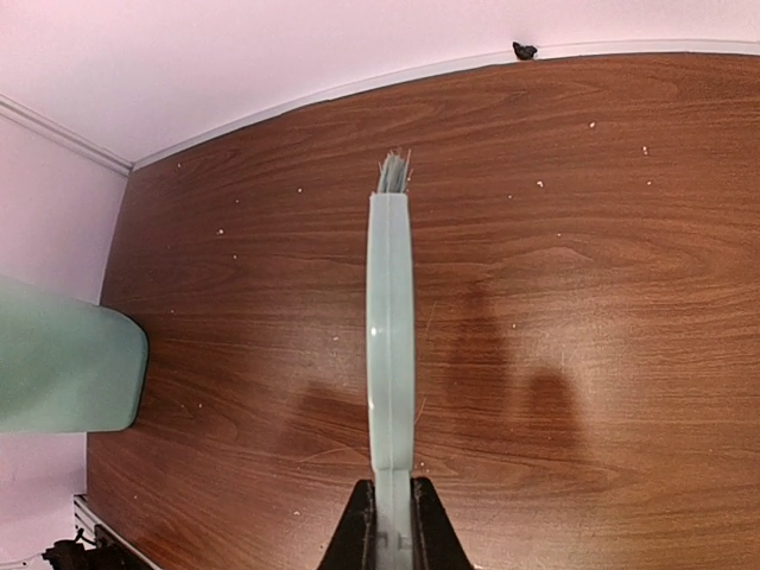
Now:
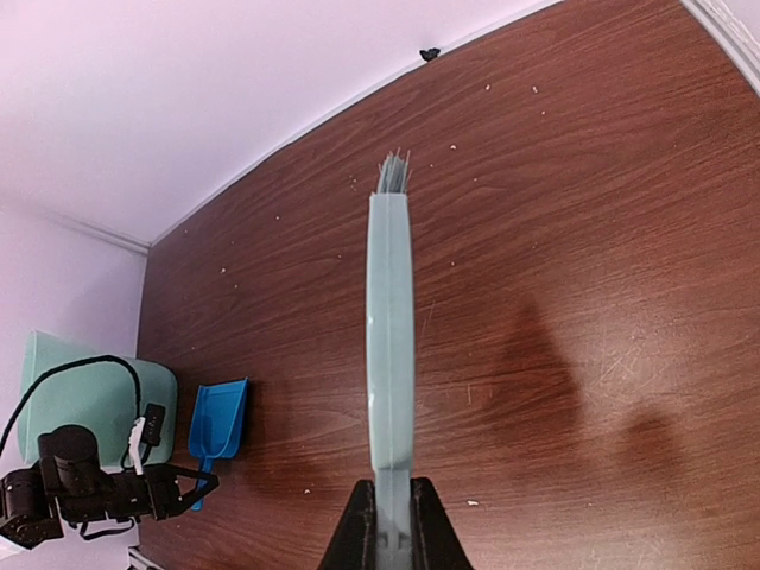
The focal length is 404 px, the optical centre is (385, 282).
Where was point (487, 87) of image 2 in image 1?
[591, 124]
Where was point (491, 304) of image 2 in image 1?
[545, 385]
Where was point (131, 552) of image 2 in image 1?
[76, 501]
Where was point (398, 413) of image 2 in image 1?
moved
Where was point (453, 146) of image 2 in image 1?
[539, 183]
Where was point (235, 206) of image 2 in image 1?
[246, 155]
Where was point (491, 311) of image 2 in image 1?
[544, 392]
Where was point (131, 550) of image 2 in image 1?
[76, 499]
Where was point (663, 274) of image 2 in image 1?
[715, 405]
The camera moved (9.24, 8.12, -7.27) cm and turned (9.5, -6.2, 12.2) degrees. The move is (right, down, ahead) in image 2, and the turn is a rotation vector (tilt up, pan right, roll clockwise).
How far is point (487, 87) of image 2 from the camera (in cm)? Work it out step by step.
Match in image 1: (591, 124)
Lens distortion: too large to triangulate
Estimated depth ≈ 42.0 cm
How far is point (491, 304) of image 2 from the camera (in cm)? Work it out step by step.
Match in image 1: (545, 385)
Lens distortion: too large to triangulate
Estimated depth ≈ 35.2 cm
